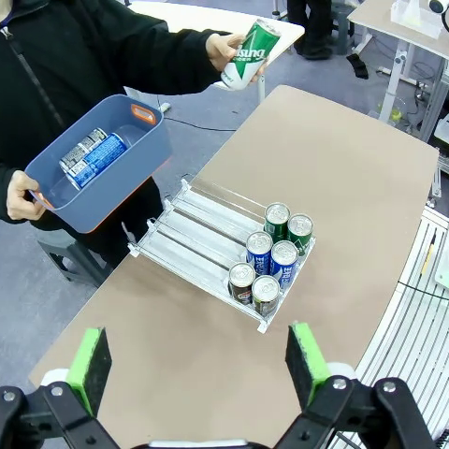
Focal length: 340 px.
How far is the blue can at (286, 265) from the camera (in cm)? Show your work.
Physical span ≈ 5.1 cm
Endpoints: (271, 264), (297, 266)
Span in pixels = √((297 − 271)² + (266 − 264)²) = 26 px
Depth = focal length × physical span / span in pixels = 340 × 5.1 / 26 = 66.7 cm
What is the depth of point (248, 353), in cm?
66.9
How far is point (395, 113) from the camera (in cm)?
209.9
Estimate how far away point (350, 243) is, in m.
0.756
